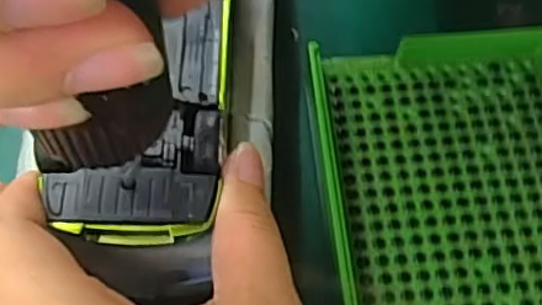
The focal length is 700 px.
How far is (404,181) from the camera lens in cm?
23.8

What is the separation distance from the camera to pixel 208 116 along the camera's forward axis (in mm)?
204

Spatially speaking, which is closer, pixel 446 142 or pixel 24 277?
pixel 24 277

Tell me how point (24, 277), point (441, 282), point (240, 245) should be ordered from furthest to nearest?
point (441, 282) > point (240, 245) > point (24, 277)

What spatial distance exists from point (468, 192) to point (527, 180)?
21mm

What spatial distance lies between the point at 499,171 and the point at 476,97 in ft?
0.102

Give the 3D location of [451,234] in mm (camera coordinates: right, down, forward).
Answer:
(59, 27, 228)

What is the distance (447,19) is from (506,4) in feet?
0.082

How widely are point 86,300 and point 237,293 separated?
0.039 m

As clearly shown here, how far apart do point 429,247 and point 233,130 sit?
7.4 centimetres

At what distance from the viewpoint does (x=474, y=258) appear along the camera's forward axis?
22.4 cm

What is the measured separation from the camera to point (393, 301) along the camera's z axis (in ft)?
0.712

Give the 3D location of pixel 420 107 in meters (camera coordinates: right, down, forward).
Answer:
(0.054, -0.016, 0.253)

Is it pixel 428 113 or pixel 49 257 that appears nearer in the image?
pixel 49 257

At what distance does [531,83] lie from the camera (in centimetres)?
25.8

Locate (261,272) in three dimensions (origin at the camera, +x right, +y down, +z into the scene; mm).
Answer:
(-2, 31, 179)

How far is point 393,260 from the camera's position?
224 mm

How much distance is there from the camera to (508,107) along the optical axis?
0.253m

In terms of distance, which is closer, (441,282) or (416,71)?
(441,282)

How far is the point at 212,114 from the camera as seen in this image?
8.08 inches

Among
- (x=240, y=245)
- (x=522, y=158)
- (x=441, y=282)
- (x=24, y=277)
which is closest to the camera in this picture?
(x=24, y=277)

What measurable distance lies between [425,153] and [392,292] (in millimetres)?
52

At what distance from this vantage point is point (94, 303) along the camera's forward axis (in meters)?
0.153
